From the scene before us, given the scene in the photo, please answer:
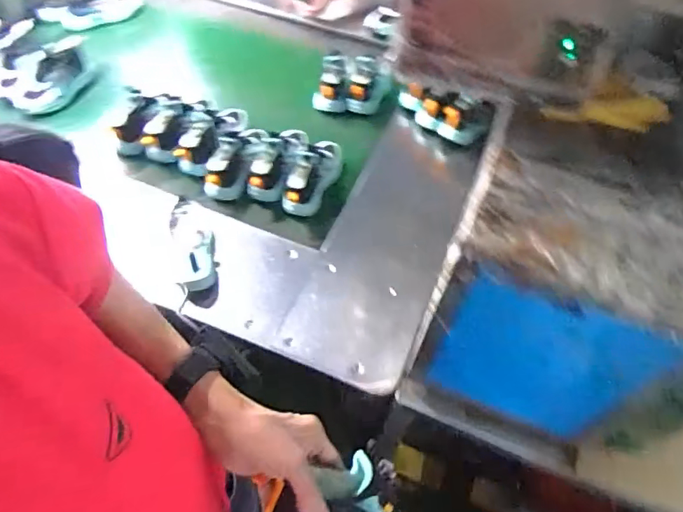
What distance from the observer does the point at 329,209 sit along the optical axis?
1.141 meters

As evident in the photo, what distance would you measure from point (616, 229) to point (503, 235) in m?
0.134

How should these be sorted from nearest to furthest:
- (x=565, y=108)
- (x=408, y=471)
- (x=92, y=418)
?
(x=92, y=418) < (x=565, y=108) < (x=408, y=471)

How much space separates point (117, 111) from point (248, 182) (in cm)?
47.2

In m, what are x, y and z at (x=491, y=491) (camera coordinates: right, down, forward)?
(0.394, 0.621, 1.320)

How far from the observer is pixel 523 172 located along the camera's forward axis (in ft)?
2.025

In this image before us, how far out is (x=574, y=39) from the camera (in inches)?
22.75

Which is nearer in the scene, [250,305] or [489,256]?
[489,256]

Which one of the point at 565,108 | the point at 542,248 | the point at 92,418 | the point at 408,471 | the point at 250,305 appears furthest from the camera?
the point at 408,471

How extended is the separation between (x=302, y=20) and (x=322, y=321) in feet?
3.383

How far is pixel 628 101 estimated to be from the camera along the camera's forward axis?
25.80 inches

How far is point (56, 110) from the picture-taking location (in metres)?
1.253

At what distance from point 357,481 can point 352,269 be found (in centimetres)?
59.0

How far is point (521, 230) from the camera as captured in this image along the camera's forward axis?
57.2 centimetres

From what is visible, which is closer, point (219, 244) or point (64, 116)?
point (219, 244)

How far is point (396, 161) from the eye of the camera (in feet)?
3.974

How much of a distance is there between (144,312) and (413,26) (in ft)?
1.561

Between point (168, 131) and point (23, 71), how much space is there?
45.8 cm

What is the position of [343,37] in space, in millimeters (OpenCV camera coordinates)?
(5, -665, 1525)

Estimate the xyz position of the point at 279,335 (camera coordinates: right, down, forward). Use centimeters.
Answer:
(-11.4, 14.7, 92.7)

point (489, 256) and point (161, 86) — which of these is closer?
point (489, 256)

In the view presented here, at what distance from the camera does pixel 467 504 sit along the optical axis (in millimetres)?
1313

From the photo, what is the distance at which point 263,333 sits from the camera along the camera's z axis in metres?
0.931
